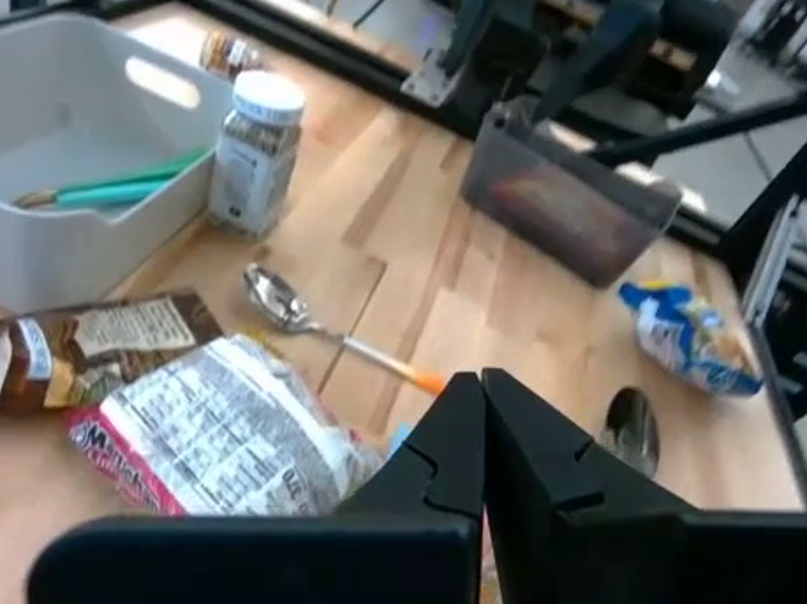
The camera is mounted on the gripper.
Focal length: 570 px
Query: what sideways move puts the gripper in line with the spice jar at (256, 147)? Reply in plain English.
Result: Maybe 11.9cm left.
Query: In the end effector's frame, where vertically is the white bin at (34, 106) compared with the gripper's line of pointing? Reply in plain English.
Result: 4.4cm up in the wrist view.
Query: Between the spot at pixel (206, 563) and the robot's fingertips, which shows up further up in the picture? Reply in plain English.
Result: The robot's fingertips are further up in the picture.
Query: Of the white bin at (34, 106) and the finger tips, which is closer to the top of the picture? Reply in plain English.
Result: The white bin at (34, 106) is closer to the top edge than the finger tips.
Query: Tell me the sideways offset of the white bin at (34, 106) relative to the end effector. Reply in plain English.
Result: From here, 28.1cm left.
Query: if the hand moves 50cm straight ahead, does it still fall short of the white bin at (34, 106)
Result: No.
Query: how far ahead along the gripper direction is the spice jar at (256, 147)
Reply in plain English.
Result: 27.8cm ahead.
